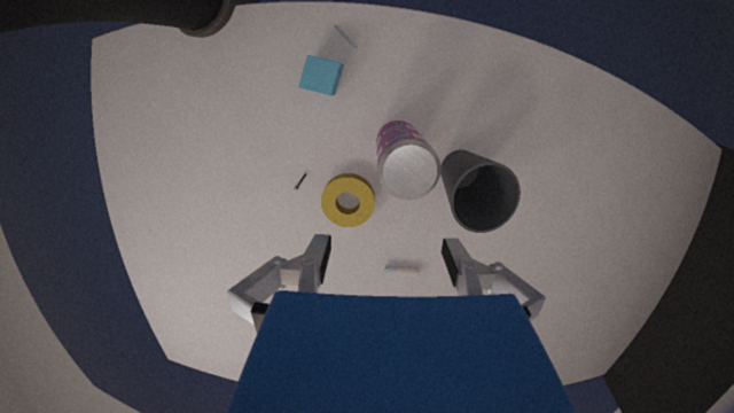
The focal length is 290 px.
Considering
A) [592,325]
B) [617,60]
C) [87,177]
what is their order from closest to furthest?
[592,325] < [617,60] < [87,177]

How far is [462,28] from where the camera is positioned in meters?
0.292

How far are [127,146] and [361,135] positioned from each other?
1.287ft

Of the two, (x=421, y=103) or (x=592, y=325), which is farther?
(x=592, y=325)

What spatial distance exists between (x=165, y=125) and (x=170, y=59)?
0.327ft

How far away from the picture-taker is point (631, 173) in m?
0.356

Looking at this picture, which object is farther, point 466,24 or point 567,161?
point 567,161

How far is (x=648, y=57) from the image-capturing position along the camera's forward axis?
0.816m

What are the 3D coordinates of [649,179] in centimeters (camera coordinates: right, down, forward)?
(53.6, -5.1, 35.7)

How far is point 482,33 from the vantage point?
0.963ft

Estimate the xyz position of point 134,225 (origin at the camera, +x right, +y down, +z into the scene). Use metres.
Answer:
(-0.437, 0.036, 0.419)

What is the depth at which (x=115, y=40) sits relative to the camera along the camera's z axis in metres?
0.282

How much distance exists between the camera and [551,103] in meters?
0.324

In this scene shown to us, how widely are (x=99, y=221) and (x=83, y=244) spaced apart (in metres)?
0.421

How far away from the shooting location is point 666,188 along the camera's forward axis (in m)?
0.362

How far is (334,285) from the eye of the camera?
45.1 cm

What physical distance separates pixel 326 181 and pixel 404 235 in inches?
5.30

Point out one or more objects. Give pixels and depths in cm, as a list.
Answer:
- block (321, 75): 28.8 cm
- can (406, 161): 22.9 cm
- cup (479, 191): 34.8 cm
